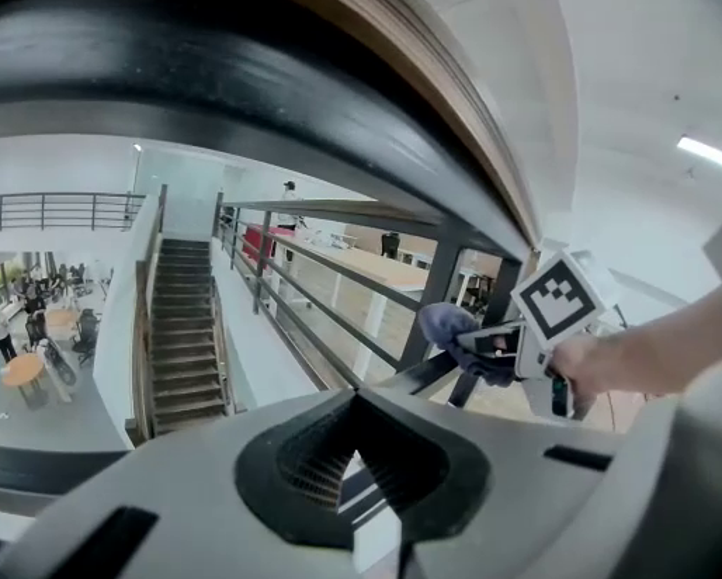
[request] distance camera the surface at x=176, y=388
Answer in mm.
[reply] 2673 mm.
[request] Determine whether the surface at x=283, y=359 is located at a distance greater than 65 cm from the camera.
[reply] Yes.
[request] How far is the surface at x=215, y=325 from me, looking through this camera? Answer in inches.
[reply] 143.5 in.
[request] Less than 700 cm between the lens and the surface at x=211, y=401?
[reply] Yes.
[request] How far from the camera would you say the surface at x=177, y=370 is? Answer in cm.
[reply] 283.5 cm.
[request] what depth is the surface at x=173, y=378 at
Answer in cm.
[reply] 270.4 cm.
